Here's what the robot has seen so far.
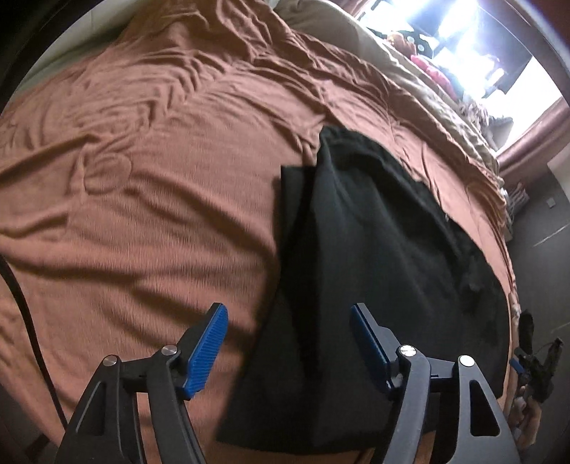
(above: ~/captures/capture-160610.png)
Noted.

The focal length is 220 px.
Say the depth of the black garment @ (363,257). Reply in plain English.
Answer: Somewhere near 20.0 cm.
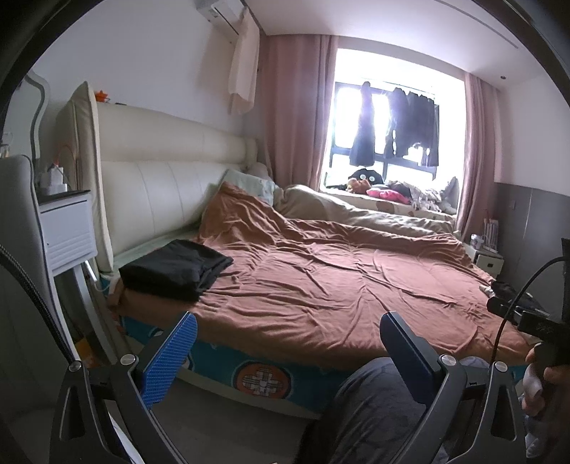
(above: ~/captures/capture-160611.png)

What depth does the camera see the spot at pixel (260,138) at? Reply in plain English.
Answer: Estimated at 198.8 cm.
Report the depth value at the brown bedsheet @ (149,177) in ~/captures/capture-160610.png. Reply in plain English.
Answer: I'd estimate 17.0 cm.
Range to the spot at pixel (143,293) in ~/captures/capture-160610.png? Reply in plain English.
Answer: It's about 12.6 cm away.
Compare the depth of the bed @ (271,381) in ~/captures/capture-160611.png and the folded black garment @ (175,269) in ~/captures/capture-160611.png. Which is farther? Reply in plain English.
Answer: Farther: the folded black garment
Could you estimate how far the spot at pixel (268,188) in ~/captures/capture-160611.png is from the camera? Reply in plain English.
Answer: I'd estimate 153.9 cm.
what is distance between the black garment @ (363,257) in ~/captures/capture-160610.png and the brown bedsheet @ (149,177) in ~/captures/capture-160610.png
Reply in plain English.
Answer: That's roughly 21.4 cm.
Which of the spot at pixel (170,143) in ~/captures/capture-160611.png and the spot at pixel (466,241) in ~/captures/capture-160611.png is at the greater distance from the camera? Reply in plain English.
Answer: The spot at pixel (466,241) in ~/captures/capture-160611.png is more distant.
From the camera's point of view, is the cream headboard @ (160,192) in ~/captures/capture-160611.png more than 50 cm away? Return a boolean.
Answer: True
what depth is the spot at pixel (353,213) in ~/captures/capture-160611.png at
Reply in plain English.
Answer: The camera is 153.3 cm from the spot at pixel (353,213) in ~/captures/capture-160611.png.
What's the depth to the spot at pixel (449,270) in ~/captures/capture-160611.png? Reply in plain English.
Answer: Roughly 89.4 cm from the viewpoint.
